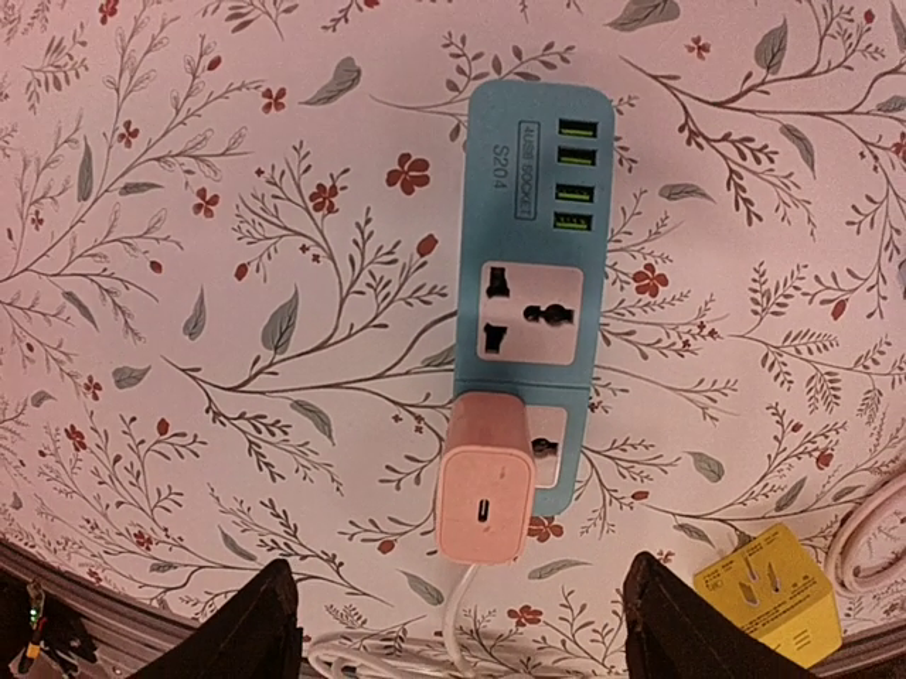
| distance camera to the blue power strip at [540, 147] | 0.147 m |
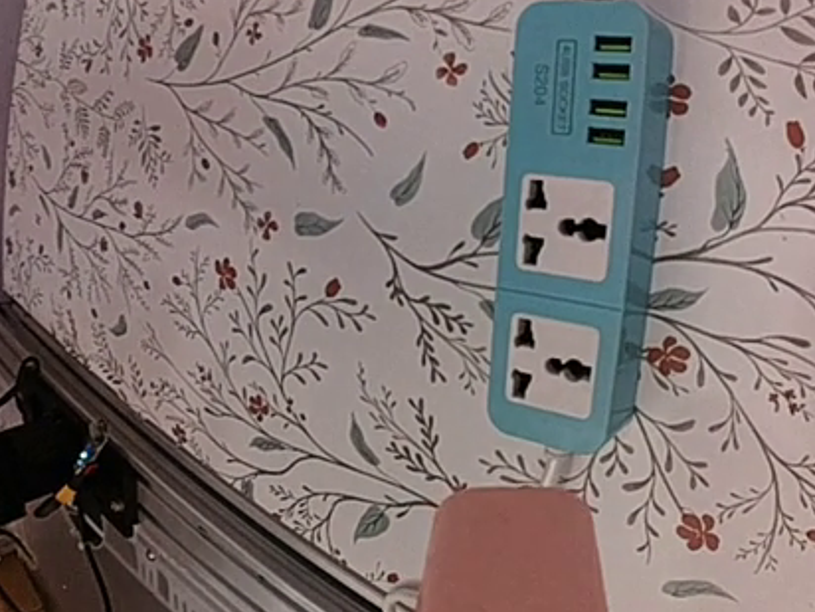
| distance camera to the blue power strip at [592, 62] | 0.213 m |
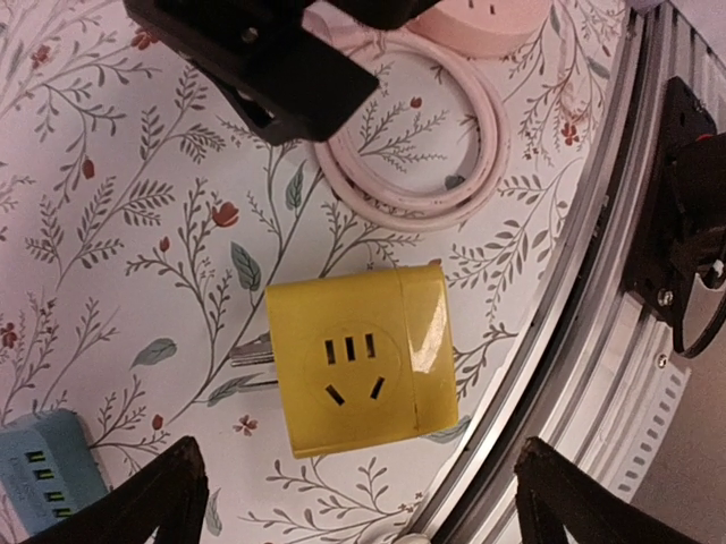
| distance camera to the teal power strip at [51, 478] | 0.122 m |
